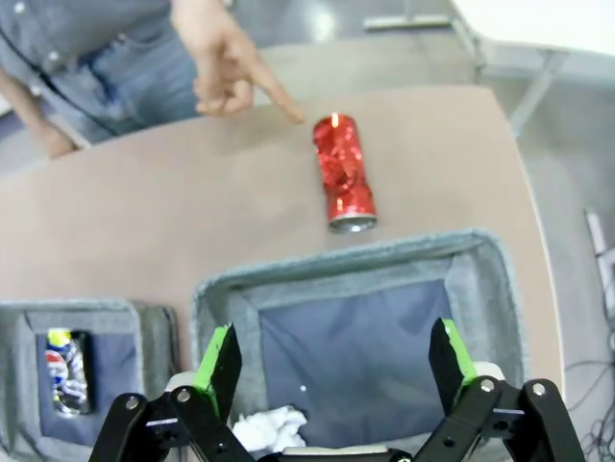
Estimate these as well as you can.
Input: Looking at this picture, how long is the crushed red can @ <343, 173>? A rough figure will do.
Output: Around 13 centimetres long.
Input: Which one is deeper in the image, the crushed red can @ <343, 173> or the white paper wad?
Output: That's the crushed red can.
Input: Looking at the picture, what's the actual width of the crushed red can @ <343, 173>? A rough figure will do.
Output: 5 centimetres
Input: What's the z-distance of the dark patterned can @ <66, 370> from the camera? A rough figure will do.
Output: 33 centimetres, roughly.
